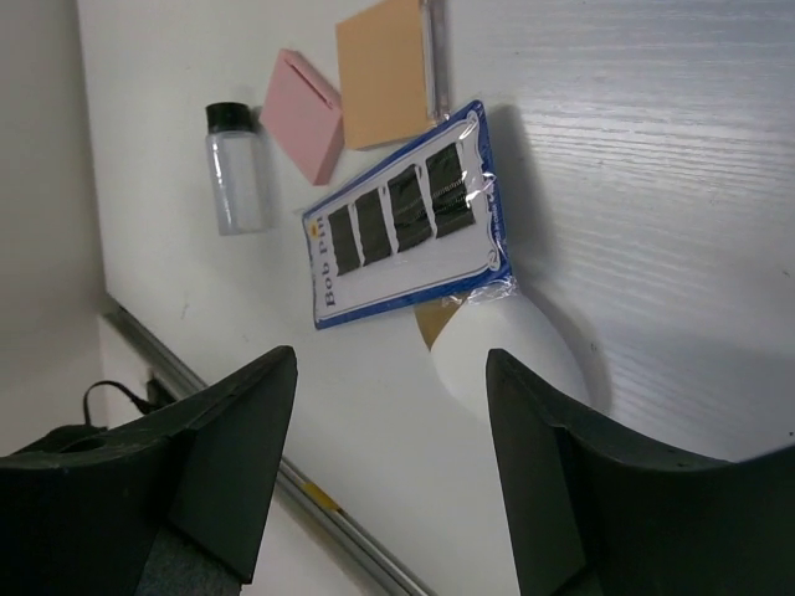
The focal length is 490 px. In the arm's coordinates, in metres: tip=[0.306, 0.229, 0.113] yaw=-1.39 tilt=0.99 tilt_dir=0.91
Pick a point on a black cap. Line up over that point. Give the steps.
Black cap: pixel (227, 114)
Where the gripper would land: (537, 312)
Offset right in the picture ≈ -0.232 m
Offset up in the picture ≈ 0.104 m
Picture right, in the arm's axes = (cos(yaw), sin(yaw)) = (cos(-1.39), sin(-1.39)) = (0.180, -0.984)
Picture up, in the arm's axes = (-sin(yaw), cos(yaw)) = (0.984, 0.180)
Move = offset right · picture right + offset up · picture up = -0.232 · (0.180, -0.984) + 0.104 · (0.984, 0.180) = (0.061, 0.247) m
Target = tip + move = (0.306, 0.229) + (0.061, 0.247) = (0.367, 0.476) m
Distance to move = √(0.061² + 0.247²) = 0.254 m
Lined up before the move (within 0.02 m)? 0.254 ≥ 0.02, so no
